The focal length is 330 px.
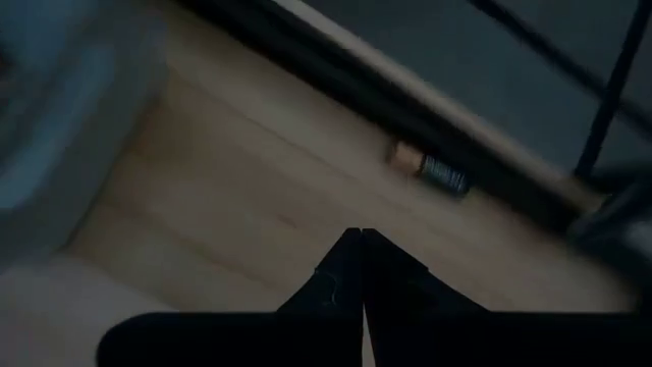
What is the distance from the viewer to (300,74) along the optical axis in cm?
17.7

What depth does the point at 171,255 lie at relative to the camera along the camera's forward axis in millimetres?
156

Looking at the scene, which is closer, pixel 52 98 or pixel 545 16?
pixel 52 98

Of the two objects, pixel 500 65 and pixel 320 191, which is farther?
pixel 500 65

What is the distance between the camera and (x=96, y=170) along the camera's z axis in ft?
0.502

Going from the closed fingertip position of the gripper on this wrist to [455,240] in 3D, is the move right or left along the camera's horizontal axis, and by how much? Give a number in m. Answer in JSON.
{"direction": "right", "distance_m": 0.062}

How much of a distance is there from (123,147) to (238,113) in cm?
5.7

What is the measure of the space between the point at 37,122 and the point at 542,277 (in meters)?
0.275

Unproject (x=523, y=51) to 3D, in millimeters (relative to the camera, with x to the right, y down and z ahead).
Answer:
(379, -261, 635)

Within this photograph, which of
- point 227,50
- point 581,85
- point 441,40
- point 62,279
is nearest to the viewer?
point 62,279

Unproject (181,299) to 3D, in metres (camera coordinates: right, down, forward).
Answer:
(-0.069, 0.053, 0.155)

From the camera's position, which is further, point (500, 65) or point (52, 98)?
point (500, 65)

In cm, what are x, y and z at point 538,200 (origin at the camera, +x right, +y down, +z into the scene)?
(12.2, 0.8, 19.0)

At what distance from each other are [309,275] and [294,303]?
4.38 inches

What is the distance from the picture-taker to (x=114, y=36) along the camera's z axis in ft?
0.500

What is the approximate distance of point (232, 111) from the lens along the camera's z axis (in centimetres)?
17.0

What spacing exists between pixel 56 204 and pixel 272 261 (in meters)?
0.100

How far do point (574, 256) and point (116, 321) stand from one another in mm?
255

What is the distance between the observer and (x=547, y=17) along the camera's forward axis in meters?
0.676

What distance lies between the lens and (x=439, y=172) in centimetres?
18.1

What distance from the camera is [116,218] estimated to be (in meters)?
0.153

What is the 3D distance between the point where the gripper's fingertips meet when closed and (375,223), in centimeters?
7.2

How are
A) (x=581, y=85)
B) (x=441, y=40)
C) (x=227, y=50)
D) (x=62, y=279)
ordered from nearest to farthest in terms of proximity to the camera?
(x=62, y=279) < (x=227, y=50) < (x=441, y=40) < (x=581, y=85)

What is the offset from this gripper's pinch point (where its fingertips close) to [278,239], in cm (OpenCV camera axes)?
(-3.5, 0.8, 5.8)

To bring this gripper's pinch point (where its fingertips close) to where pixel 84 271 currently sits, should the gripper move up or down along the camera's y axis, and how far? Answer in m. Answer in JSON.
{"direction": "down", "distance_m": 0.020}

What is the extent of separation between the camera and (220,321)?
0.112 feet

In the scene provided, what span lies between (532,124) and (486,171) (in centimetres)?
53.7
